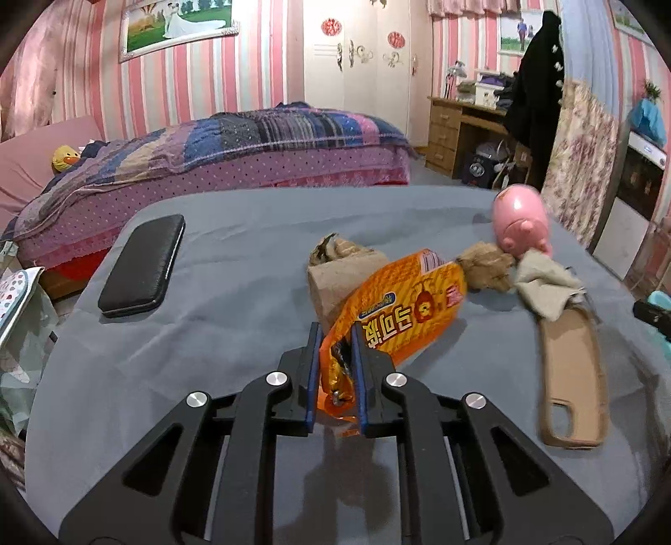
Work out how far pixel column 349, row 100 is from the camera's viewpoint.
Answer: 86.5 inches
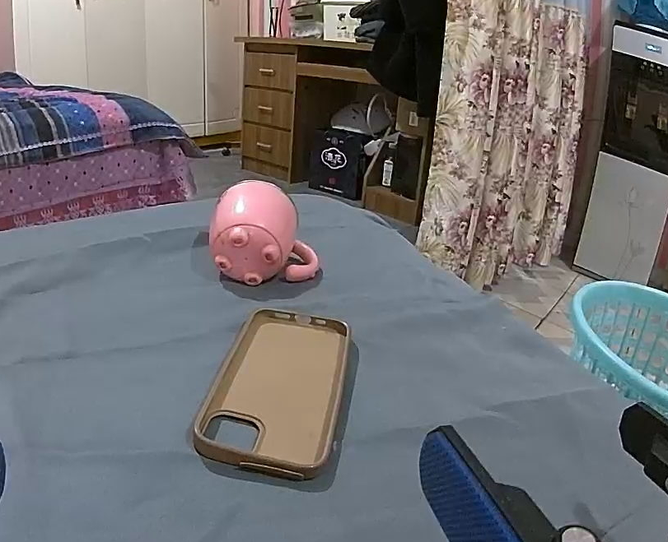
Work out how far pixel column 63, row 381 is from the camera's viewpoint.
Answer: 11.3 inches
